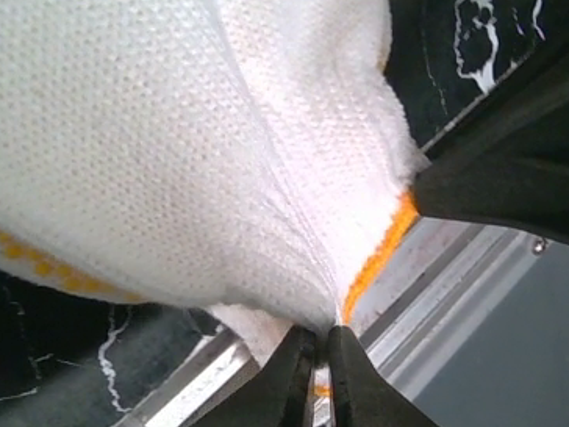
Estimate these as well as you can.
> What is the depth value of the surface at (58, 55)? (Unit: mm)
approx. 110 millimeters
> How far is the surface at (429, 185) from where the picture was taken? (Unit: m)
approx. 0.168 meters
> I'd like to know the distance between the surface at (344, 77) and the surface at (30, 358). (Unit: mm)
approx. 101 millimeters
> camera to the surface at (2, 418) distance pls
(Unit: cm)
approx. 14.3 centimeters
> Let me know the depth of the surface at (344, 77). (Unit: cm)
approx. 15.6 centimeters
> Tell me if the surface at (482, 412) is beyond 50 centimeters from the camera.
no
